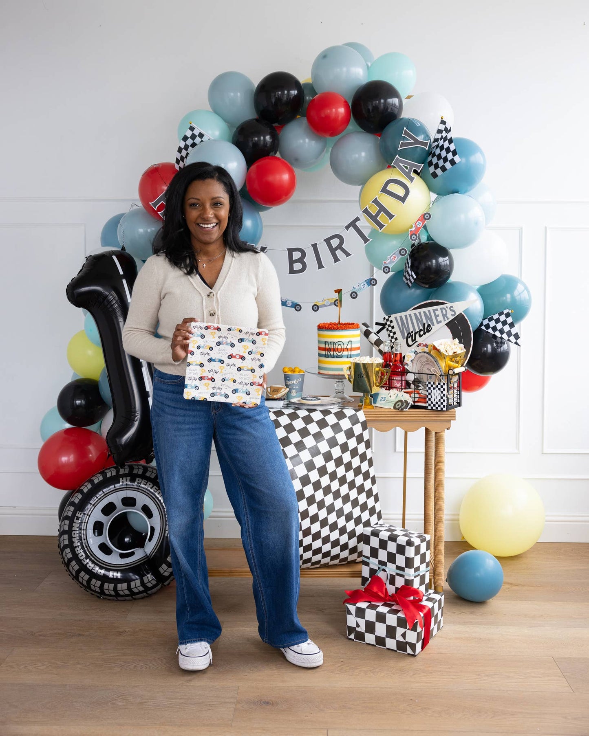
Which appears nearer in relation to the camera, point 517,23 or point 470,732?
point 470,732

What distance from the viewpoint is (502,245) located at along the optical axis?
2410 mm

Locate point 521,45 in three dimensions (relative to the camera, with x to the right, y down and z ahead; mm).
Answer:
(983, -1398, 2697)

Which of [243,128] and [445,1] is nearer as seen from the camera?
[243,128]

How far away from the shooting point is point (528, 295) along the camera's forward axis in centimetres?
245

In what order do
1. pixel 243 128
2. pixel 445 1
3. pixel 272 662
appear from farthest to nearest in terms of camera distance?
pixel 445 1, pixel 243 128, pixel 272 662

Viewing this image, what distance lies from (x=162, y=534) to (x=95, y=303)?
2.91 feet

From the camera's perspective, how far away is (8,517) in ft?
9.67

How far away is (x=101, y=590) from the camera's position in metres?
2.28

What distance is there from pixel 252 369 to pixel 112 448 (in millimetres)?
821

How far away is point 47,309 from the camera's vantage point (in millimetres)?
2877

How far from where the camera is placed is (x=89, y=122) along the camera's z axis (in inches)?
109

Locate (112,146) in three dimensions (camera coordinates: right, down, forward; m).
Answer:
(-0.81, -0.99, 2.79)

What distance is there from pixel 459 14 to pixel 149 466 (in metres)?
2.31

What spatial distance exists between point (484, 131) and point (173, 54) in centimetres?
141

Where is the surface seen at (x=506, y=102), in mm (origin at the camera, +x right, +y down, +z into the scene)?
(931, -1166, 2729)

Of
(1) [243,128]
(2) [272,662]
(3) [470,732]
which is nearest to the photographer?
(3) [470,732]

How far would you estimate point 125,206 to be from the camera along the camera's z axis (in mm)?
2811

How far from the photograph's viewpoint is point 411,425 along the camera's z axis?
2.27 m

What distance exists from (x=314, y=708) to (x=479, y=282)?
1593mm

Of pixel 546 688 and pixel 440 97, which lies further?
pixel 440 97

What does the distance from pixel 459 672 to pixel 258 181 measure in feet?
5.68

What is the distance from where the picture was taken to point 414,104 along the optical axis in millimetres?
2326
